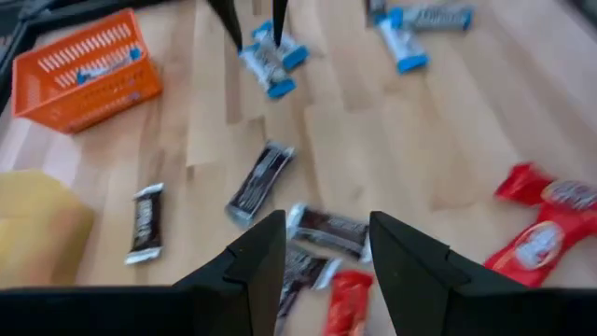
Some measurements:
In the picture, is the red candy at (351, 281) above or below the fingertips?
Below.
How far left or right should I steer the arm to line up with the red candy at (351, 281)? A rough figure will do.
Right by 3 cm.
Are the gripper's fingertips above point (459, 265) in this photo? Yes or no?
Yes.
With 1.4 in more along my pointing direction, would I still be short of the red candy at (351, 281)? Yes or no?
Yes.
